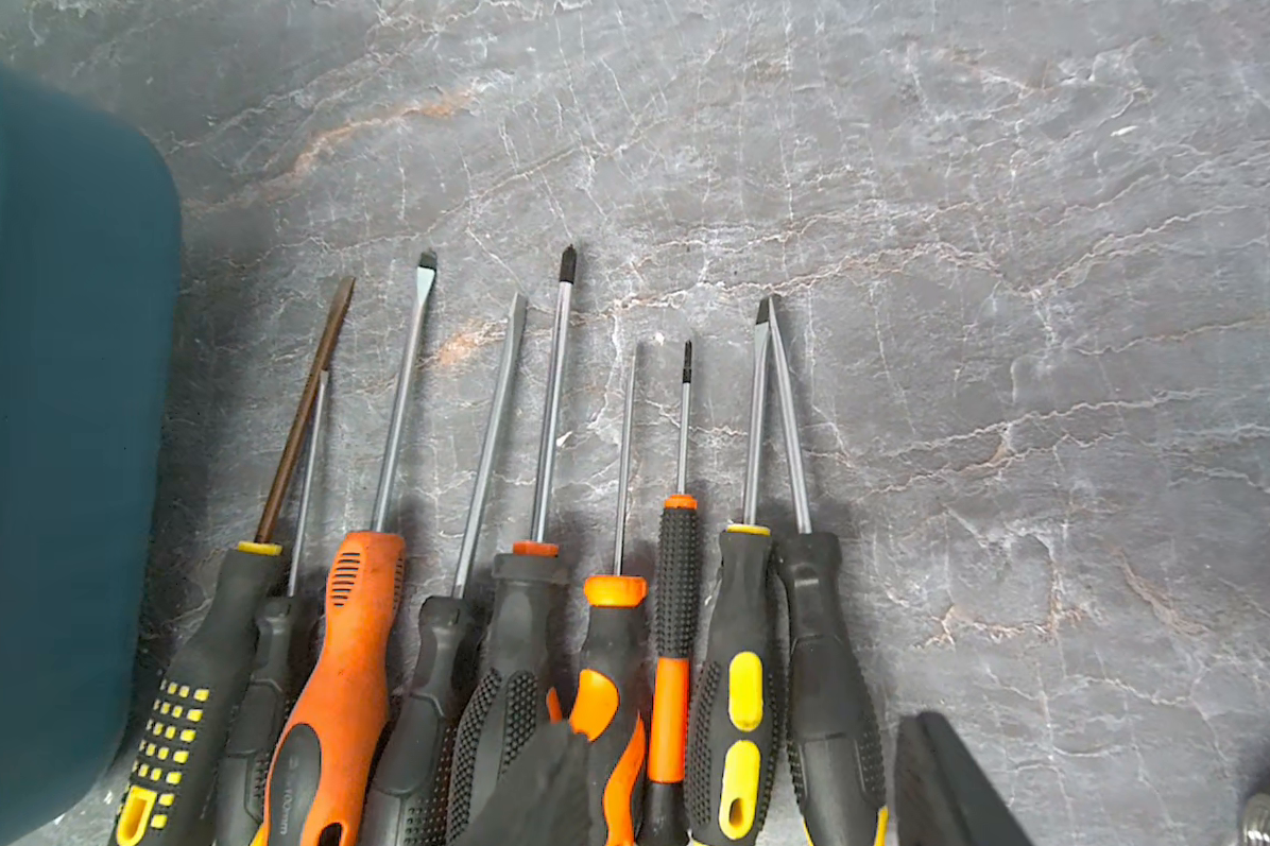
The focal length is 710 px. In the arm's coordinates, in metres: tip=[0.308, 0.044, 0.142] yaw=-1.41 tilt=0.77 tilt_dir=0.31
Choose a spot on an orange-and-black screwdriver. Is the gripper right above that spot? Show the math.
Orange-and-black screwdriver: pixel (676, 600)
Spot straight below the gripper: (814, 693)
Offset right in the image ~ -0.043 m
Offset up in the image ~ 0.023 m
Image right, in the arm's axes = (cos(yaw), sin(yaw)) = (cos(-1.41), sin(-1.41)) = (0.160, -0.987)
Image up, in the arm's axes = (-sin(yaw), cos(yaw)) = (0.987, 0.160)
Move = offset right * image right + offset up * image up = -0.043 * (0.160, -0.987) + 0.023 * (0.987, 0.160) = (0.016, 0.046) m
New position = tip + move = (0.308, 0.044) + (0.016, 0.046) = (0.324, 0.090) m
Length of the move = sqrt(0.016**2 + 0.046**2) = 0.049 m
Lined up (within 0.02 m)? 0.049 >= 0.02, so no
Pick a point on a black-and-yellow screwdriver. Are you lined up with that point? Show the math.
Black-and-yellow screwdriver: pixel (831, 720)
Spot straight below the gripper: (814, 693)
Offset right in the image ~ 0.005 m
Offset up in the image ~ -0.006 m
Image right, in the arm's axes = (cos(yaw), sin(yaw)) = (cos(-1.41), sin(-1.41)) = (0.160, -0.987)
Image up, in the arm's axes = (-sin(yaw), cos(yaw)) = (0.987, 0.160)
Move = offset right * image right + offset up * image up = 0.005 * (0.160, -0.987) + (-0.006) * (0.987, 0.160) = (-0.005, -0.006) m
New position = tip + move = (0.308, 0.044) + (-0.005, -0.006) = (0.303, 0.038) m
Length of the move = sqrt((-0.005)**2 + (-0.006)**2) = 0.008 m
Lined up (within 0.02 m)? 0.008 < 0.02, so yes
